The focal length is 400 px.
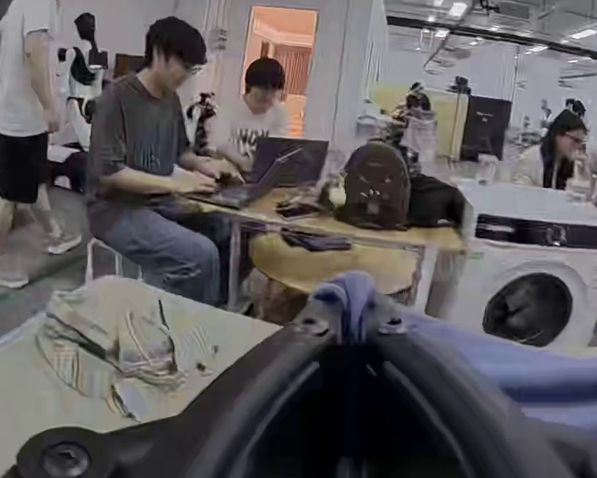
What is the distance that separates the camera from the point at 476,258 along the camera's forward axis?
1248mm

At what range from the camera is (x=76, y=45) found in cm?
285.4

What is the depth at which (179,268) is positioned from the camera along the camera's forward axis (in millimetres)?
1418

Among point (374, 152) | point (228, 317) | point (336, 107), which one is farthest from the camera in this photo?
point (336, 107)

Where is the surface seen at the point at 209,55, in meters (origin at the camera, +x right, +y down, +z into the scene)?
(-1.395, -2.651, 5.410)

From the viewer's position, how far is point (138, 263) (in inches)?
57.73

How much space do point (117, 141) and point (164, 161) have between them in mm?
255

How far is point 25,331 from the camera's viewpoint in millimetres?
768

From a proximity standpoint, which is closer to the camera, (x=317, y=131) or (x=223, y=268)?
(x=223, y=268)

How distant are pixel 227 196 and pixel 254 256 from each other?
0.42 m

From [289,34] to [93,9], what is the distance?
2.98 m

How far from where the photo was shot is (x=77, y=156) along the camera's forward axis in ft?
10.30

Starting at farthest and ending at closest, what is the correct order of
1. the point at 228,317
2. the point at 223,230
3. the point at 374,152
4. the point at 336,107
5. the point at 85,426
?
the point at 336,107 → the point at 223,230 → the point at 374,152 → the point at 228,317 → the point at 85,426

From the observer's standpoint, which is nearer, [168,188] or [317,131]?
[168,188]

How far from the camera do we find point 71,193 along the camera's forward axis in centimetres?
315.3

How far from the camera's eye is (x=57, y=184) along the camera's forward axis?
10.398 feet

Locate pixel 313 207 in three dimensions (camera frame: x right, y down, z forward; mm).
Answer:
(53, -113, 1429)

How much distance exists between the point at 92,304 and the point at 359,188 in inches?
33.89

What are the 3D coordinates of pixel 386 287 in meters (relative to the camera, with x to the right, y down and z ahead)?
(0.345, 0.202, 1.595)

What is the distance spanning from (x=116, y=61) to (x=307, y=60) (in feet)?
9.38

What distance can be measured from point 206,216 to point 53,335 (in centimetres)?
100.2

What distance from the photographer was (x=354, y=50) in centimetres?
548.3

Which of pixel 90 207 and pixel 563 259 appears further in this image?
pixel 90 207
